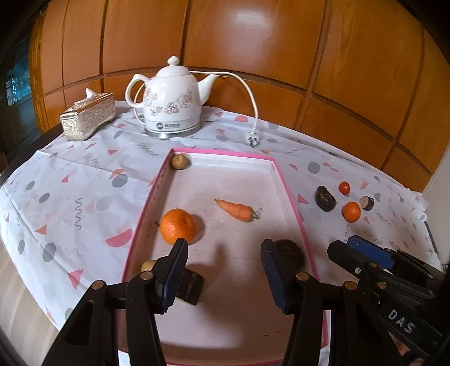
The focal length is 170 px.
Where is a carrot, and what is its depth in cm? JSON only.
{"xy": [235, 210], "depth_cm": 22.1}
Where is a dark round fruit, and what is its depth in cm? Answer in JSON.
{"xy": [290, 250], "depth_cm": 17.4}
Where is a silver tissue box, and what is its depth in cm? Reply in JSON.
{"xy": [88, 116], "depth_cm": 33.8}
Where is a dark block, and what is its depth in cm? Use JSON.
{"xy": [191, 287], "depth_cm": 12.8}
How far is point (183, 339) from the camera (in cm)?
11.5
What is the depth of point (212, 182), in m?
0.28
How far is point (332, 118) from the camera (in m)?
0.41
